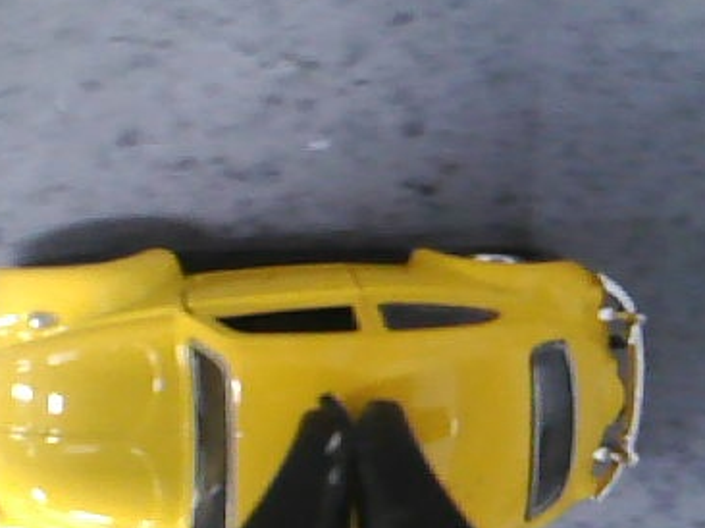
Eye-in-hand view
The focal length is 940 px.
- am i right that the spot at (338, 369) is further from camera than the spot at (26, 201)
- No
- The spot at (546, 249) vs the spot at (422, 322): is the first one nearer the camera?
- No
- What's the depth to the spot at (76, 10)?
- 14.5 cm
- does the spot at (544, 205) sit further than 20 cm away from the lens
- No
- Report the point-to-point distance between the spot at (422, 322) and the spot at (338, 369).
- 1.7 cm
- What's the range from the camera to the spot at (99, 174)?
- 15.0 cm
